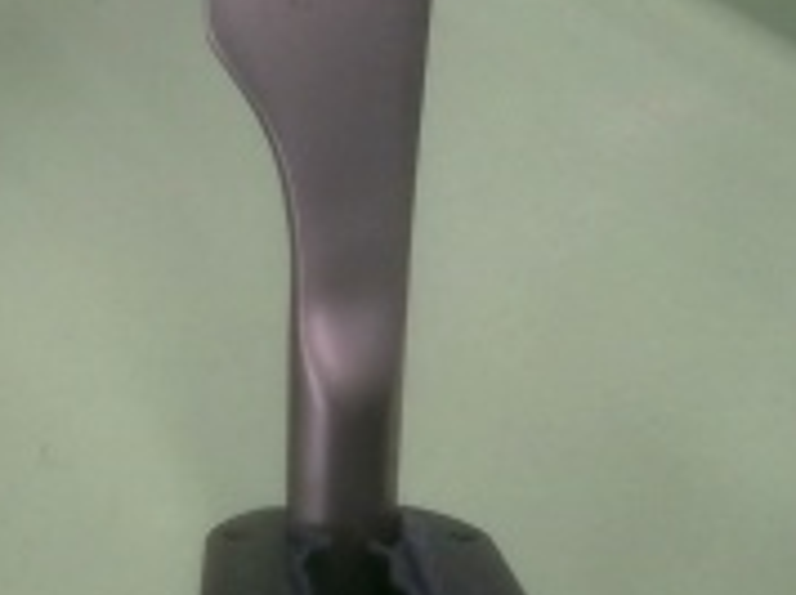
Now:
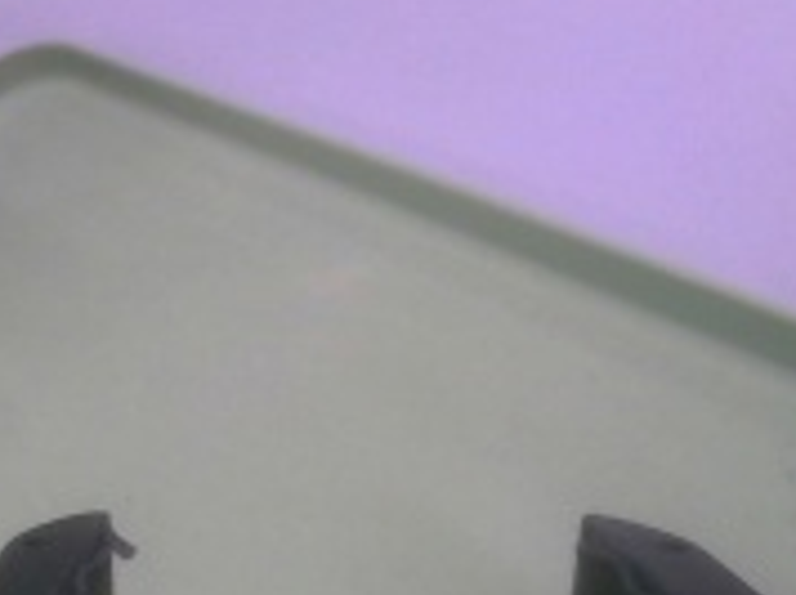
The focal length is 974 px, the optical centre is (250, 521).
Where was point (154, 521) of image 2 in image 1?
hidden
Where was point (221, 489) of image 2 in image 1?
[458, 379]
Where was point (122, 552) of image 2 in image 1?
hidden
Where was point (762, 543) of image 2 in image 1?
out of view
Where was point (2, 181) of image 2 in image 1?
out of view
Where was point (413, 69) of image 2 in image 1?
out of view
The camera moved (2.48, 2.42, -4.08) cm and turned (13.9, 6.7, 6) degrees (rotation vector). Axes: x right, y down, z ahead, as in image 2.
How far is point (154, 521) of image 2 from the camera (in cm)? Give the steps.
Same point in image 1: hidden, so can't triangulate
Estimated depth ≈ 23.9 cm
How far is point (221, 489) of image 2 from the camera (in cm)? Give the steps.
Same point in image 1: (458, 379)
Lens distortion: small
Corrected for the turn = (458, 379) rotated by (-13.9, -6.7, -6) degrees = (337, 602)
Disparity in x = 337 − 221 = 116 px
Pixels from centre = 337 − 250 = 87 px
Depth = (focal length × move right − pixels from centre × move ahead) / disparity = (974 × 2.48 − 87 × (-4.08)) / 116 = (2415.52 − (-354.96)) / 116 = 2770.48 / 116 = 23.9 cm
